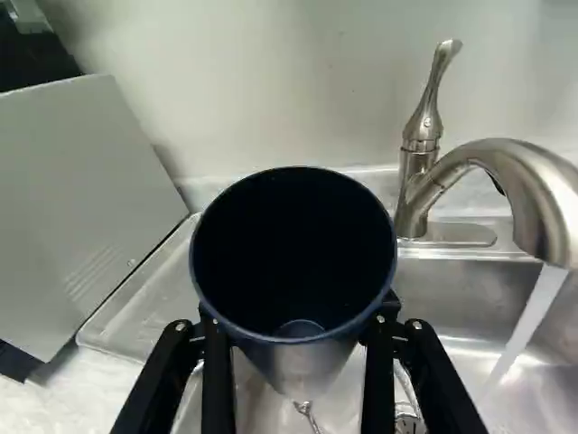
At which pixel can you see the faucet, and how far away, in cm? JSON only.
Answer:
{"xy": [542, 195], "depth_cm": 12.5}

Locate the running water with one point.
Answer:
[528,325]

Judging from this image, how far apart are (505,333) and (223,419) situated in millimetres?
503

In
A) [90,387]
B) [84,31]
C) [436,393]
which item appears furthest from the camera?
[84,31]

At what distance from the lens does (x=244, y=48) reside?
1.147ft

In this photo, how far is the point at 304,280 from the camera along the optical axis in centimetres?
16.9

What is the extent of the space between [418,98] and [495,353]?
1.510 ft

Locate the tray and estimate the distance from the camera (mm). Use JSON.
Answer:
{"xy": [149, 294], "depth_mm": 389}

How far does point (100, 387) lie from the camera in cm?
26.4

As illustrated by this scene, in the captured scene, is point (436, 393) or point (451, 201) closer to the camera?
point (436, 393)

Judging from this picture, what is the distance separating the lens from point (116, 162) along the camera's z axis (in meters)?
0.362

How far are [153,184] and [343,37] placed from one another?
0.423 m

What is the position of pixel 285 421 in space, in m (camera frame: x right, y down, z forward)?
(-0.019, 0.333, 0.364)

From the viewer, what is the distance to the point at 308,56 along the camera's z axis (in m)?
0.339

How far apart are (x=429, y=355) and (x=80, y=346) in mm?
458

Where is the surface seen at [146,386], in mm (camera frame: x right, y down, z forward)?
(-64, 68, 90)

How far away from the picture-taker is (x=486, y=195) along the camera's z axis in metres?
0.383

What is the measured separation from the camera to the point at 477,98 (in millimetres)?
327

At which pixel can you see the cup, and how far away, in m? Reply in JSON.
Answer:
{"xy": [290, 243], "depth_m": 0.148}

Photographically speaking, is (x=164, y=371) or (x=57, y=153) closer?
(x=164, y=371)

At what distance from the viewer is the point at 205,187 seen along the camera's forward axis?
515 millimetres
